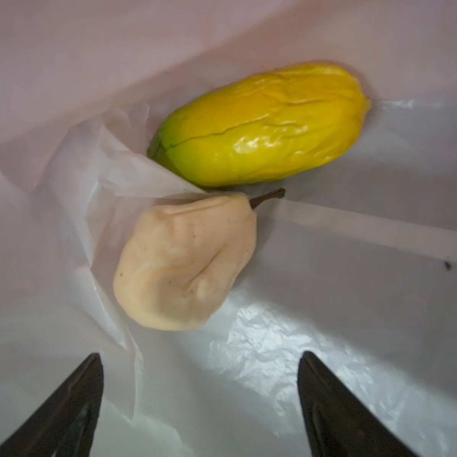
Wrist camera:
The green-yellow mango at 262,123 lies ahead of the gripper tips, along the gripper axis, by 7 centimeters.
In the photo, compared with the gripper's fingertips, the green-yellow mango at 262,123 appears higher.
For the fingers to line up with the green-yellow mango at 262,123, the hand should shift 3 centimeters right.
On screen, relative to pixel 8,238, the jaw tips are lower.
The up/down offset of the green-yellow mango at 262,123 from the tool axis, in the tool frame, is 7 centimeters up.
